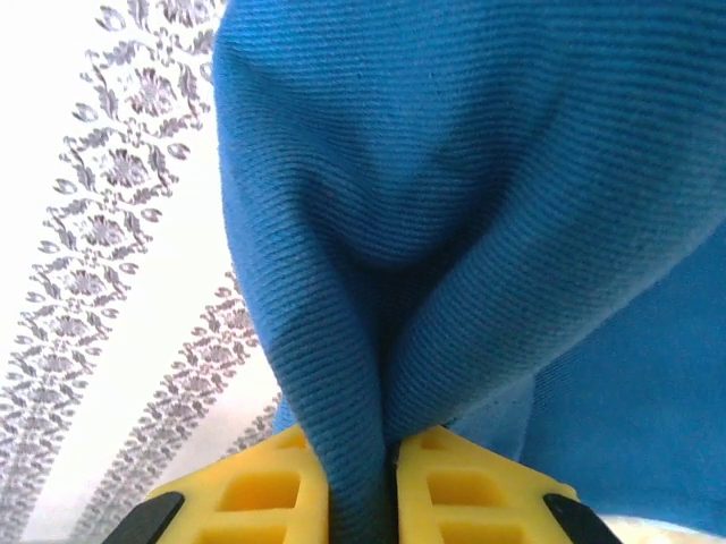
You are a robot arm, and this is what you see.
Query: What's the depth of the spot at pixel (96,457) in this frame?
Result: ~56 centimeters.
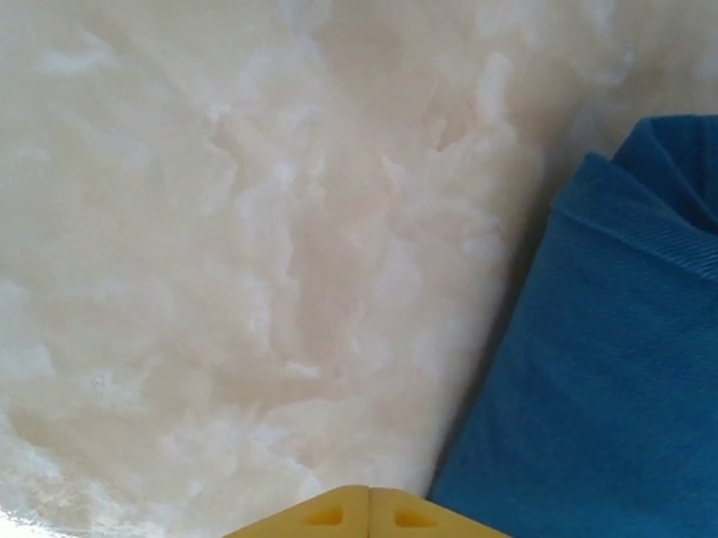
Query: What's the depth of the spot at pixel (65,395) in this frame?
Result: ~18 centimeters.
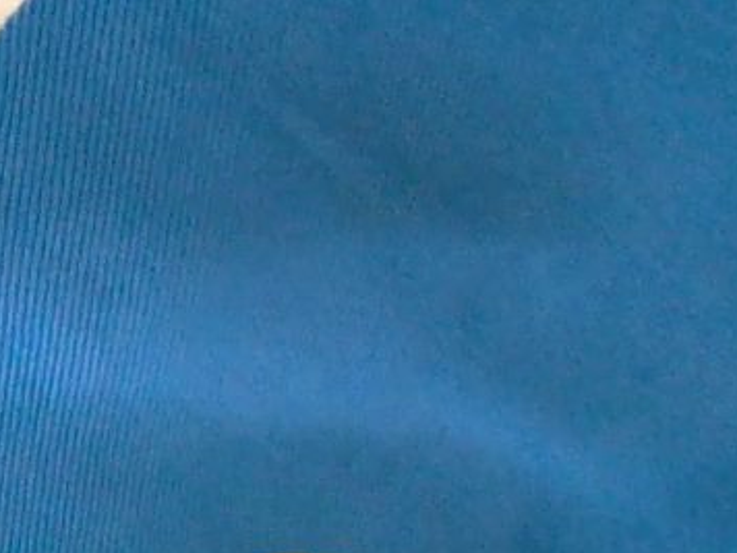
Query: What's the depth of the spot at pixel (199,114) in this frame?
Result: ~12 centimeters.
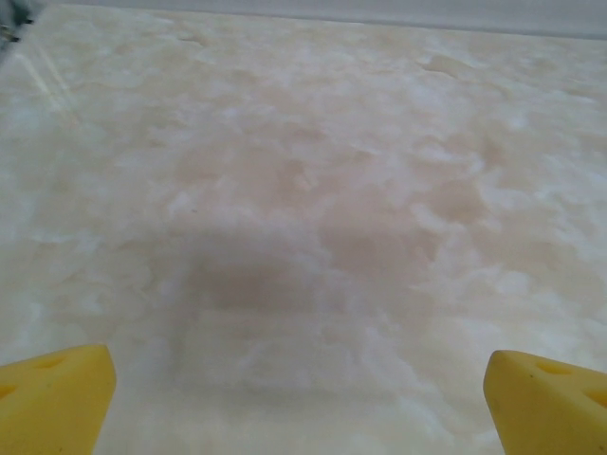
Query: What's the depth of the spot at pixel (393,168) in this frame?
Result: ~25 centimeters.
